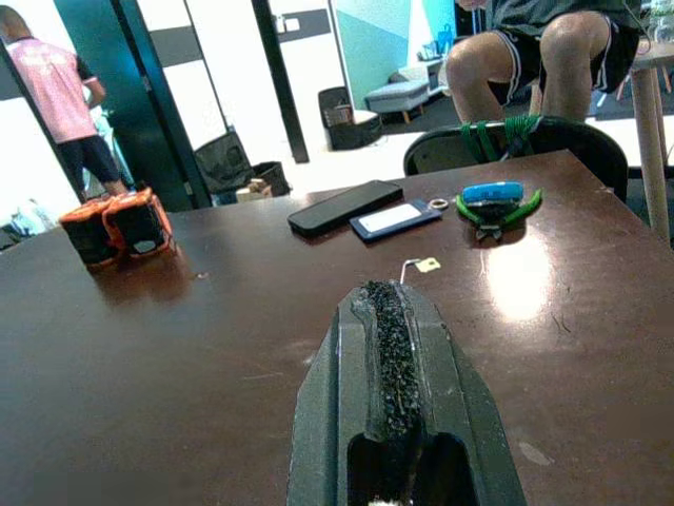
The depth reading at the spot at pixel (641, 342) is 0.280 metres.
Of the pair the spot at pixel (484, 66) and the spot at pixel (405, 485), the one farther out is the spot at pixel (484, 66).
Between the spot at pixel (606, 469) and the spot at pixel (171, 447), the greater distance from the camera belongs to the spot at pixel (171, 447).
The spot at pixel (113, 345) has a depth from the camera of 0.446 metres.
